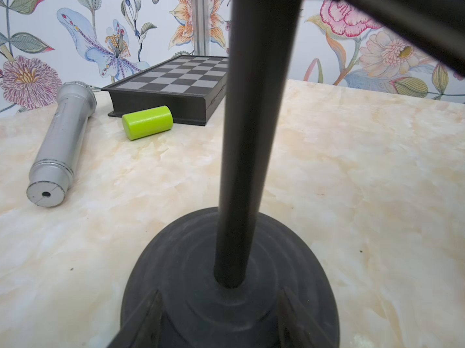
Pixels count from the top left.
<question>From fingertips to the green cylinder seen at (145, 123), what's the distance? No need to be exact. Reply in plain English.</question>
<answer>From the fingertips, the distance to the green cylinder seen at (145, 123) comes to 0.23 metres.</answer>
